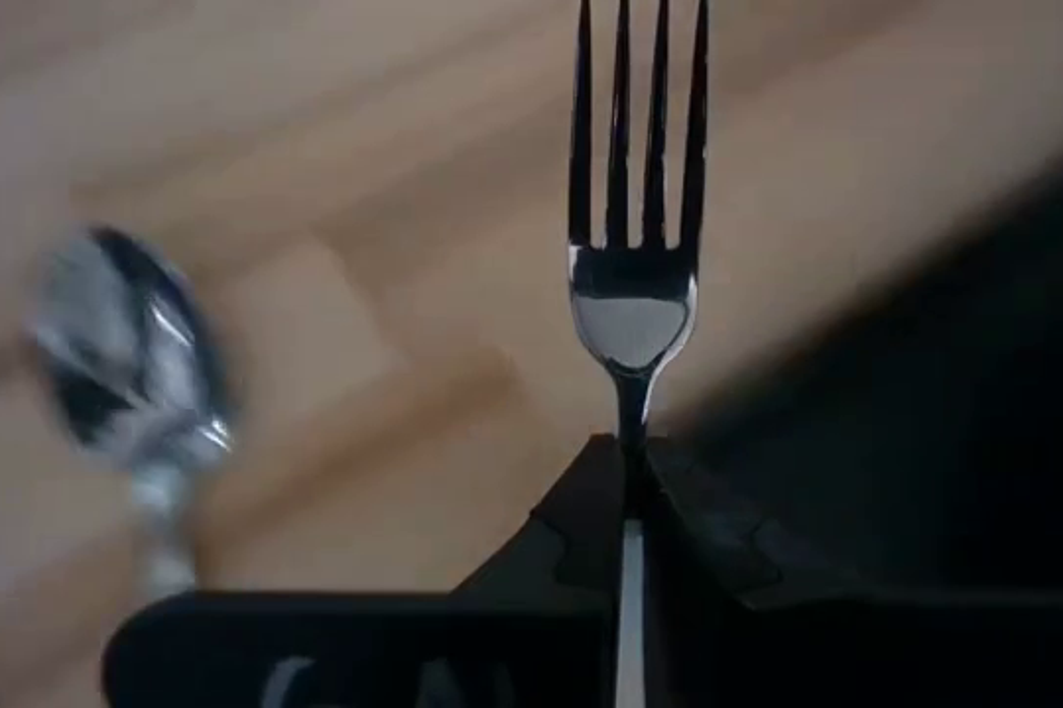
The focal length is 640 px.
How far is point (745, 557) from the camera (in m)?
0.07
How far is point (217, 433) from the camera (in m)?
0.17
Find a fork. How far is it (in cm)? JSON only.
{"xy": [632, 284], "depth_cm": 10.0}
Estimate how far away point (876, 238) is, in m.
0.20
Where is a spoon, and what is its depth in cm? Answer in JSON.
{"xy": [125, 343], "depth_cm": 16.1}
